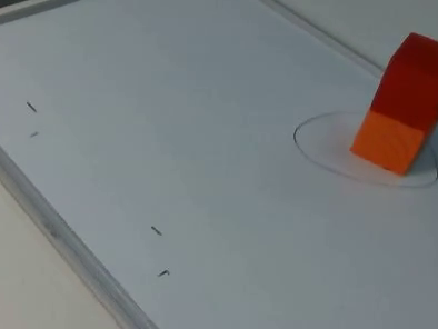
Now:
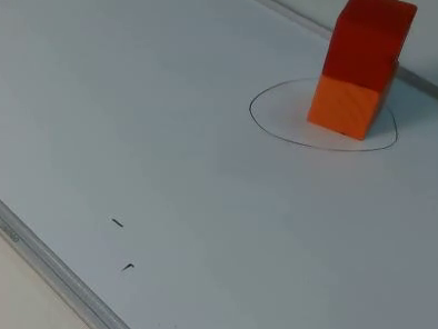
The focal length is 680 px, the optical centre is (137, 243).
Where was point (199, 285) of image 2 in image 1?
[231, 298]
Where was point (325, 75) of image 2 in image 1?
[372, 110]
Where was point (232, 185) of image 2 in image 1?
[271, 206]
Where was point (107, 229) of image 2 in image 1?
[145, 235]
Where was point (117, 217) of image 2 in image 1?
[156, 226]
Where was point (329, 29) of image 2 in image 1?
[381, 68]
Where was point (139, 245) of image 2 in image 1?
[176, 253]
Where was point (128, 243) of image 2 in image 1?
[165, 251]
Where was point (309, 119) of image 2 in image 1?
[353, 151]
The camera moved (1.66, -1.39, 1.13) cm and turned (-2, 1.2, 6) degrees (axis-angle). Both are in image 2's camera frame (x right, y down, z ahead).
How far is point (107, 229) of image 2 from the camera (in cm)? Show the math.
Match in image 1: (145, 235)
Lens distortion: small
Corrected for the turn = (145, 235) rotated by (2, -1.2, -6) degrees = (129, 211)
Parallax in x = 129 - 107 = 22 px
Pixels from centre = 129 - 137 = -8 px
Depth = (focal length * move right - pixels from centre * move ahead) / parallax = (680 * 1.66 - (-8) * 1.13) / 22 = (1128.8 - (-9.04)) / 22 = 1137.84 / 22 = 51.7 cm
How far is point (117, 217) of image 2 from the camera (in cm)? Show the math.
Match in image 1: (156, 226)
Lens distortion: small
Corrected for the turn = (156, 226) rotated by (2, -1.2, -6) degrees = (139, 201)
Parallax in x = 139 - 117 = 22 px
Pixels from centre = 139 - 137 = 2 px
Depth = (focal length * move right - pixels from centre * move ahead) / parallax = (680 * 1.66 - 2 * 1.13) / 22 = (1128.8 - 2.26) / 22 = 1126.54 / 22 = 51.2 cm
